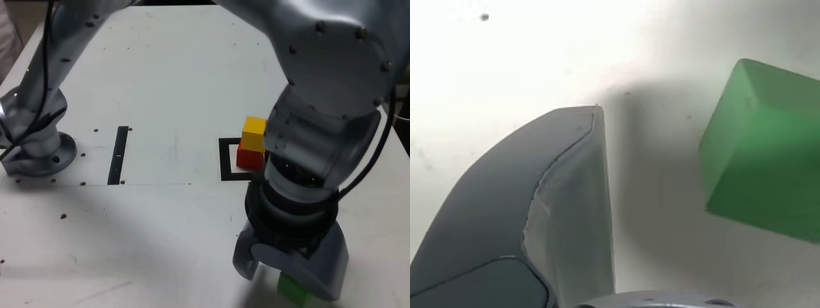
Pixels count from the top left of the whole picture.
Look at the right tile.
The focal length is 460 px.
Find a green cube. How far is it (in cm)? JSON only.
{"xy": [790, 149], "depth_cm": 13.0}
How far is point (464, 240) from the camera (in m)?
0.08
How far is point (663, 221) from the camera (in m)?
0.20
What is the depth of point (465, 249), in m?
0.08
